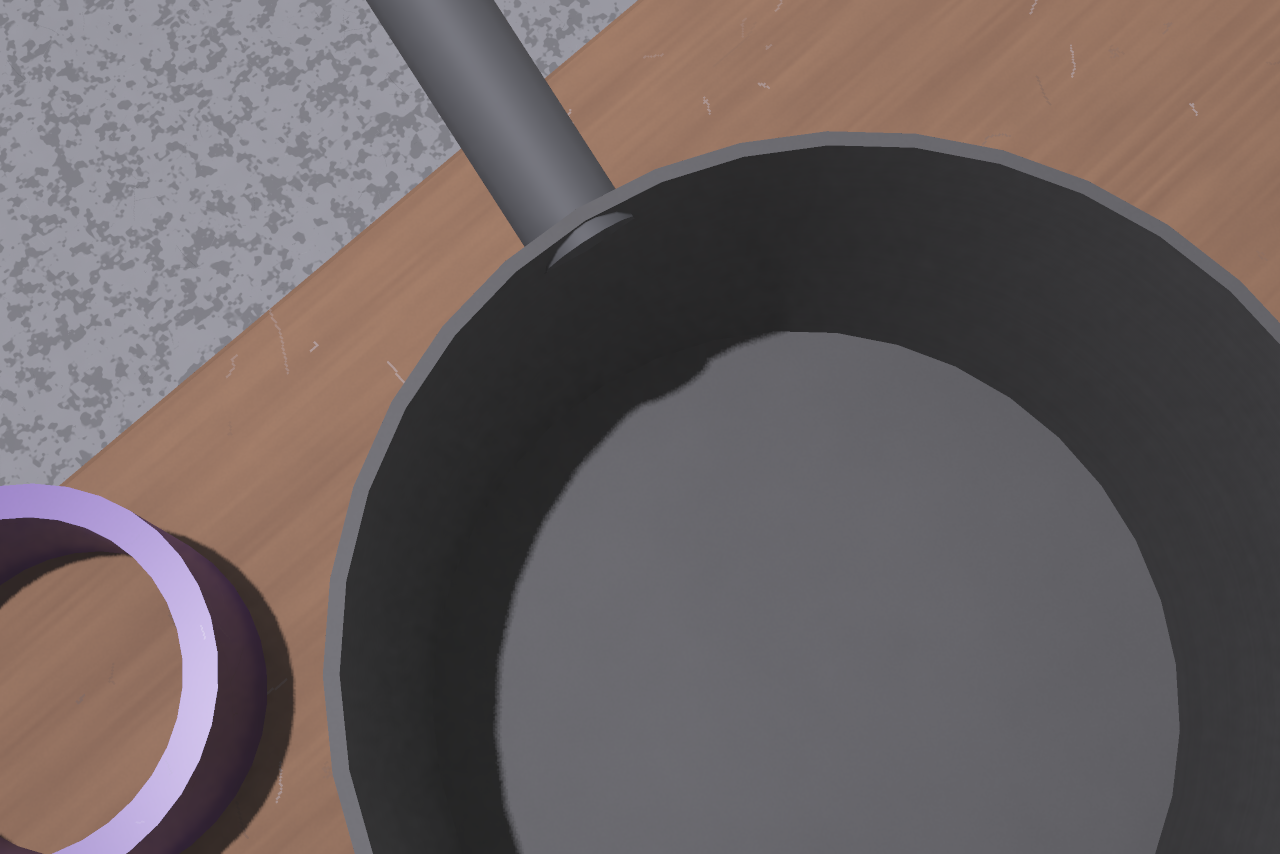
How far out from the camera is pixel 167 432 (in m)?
0.400

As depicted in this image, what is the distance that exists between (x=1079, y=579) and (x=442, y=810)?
0.170 metres

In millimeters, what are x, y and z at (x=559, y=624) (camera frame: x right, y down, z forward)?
(-20, 50, 385)

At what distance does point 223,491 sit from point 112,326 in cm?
80.0

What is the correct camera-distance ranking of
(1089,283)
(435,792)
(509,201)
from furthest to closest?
1. (435,792)
2. (1089,283)
3. (509,201)

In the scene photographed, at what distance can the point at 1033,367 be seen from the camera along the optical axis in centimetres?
37.6

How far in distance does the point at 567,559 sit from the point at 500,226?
95 millimetres

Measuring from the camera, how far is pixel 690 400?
0.399 m

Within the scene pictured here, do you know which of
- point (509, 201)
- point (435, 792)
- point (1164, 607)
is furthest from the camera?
point (1164, 607)

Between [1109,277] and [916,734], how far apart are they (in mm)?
128

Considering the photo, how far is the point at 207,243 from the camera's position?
1154mm

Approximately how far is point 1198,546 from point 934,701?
7.4 centimetres

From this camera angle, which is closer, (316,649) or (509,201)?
(509,201)

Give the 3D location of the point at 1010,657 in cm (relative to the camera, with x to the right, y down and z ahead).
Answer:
(9.4, 5.8, 38.4)

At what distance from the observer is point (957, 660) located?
0.384 metres

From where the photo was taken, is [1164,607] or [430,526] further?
[1164,607]

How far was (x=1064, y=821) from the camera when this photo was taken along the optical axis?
1.228 ft

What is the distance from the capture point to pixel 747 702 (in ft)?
1.248

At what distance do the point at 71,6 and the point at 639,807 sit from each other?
1034 mm

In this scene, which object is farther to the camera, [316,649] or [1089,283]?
[316,649]

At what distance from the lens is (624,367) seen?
39.5 centimetres

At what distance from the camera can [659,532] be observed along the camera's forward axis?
391 mm

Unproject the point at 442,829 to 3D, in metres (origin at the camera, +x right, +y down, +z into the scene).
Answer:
(-0.046, 0.093, 0.351)
